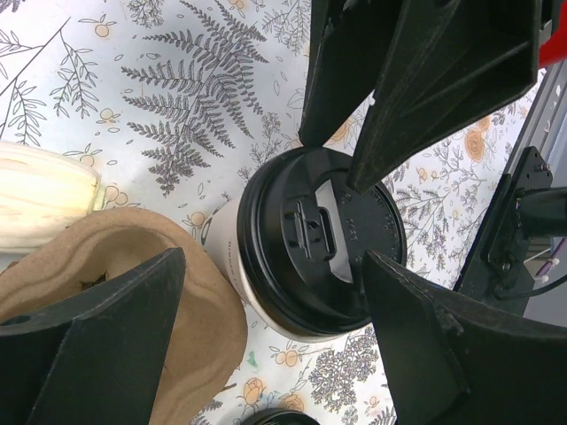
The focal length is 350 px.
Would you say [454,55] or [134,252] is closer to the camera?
[454,55]

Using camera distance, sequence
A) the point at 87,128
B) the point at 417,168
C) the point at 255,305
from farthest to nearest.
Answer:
the point at 417,168 > the point at 87,128 > the point at 255,305

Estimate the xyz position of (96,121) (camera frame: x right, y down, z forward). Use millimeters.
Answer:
(-116, -60, 221)

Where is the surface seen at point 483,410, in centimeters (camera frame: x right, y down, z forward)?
(4.0, 3.8, 6.7)

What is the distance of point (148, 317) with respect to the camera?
11.0 cm

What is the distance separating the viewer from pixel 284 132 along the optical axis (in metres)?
0.290

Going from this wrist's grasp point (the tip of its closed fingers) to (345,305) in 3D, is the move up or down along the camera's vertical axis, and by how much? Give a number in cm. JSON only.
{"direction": "down", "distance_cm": 1.9}

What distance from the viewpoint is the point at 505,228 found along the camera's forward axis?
1.407 feet

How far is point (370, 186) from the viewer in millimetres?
150

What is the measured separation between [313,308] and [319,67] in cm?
10.5

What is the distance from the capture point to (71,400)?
7.1 centimetres

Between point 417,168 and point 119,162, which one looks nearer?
point 119,162

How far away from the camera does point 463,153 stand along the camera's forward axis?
40.8 cm

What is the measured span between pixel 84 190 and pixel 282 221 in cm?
11.2

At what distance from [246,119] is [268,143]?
26 millimetres

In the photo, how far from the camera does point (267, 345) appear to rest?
0.270m

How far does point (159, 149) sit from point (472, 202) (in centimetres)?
36.0

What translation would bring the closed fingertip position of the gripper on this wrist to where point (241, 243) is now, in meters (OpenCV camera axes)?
(-0.013, -0.006, -0.002)

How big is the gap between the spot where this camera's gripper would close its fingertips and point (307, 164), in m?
0.044

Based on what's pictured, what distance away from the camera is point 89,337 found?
7.6 cm

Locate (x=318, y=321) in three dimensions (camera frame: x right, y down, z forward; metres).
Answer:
(0.017, 0.044, 0.144)

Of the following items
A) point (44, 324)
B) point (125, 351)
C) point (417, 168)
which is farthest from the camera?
point (417, 168)

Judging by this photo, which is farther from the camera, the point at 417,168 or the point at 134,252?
the point at 417,168

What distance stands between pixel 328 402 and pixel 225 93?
268 mm

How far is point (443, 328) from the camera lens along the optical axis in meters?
0.078

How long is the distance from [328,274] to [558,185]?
21.97 inches

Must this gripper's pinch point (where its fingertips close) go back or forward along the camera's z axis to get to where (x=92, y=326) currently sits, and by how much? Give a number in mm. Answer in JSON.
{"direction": "back", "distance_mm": 72}
